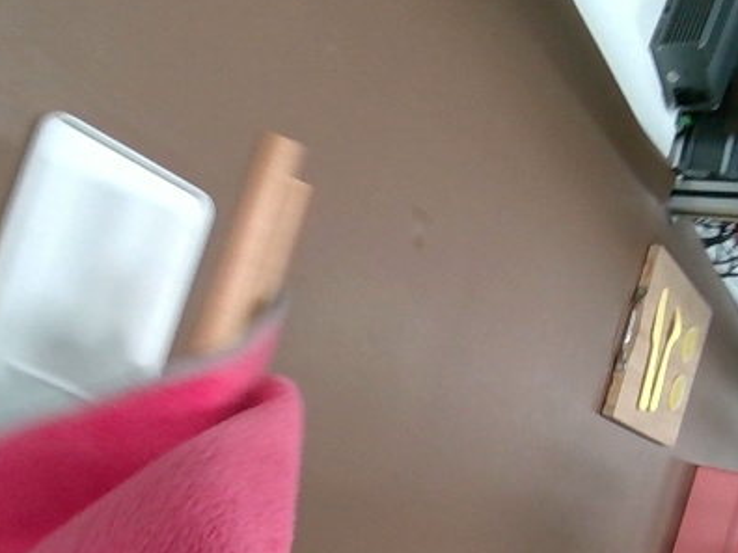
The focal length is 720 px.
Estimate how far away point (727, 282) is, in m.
1.253
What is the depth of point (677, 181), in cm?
95.6
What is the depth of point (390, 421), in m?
0.602
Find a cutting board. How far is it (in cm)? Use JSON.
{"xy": [662, 280], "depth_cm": 97.4}
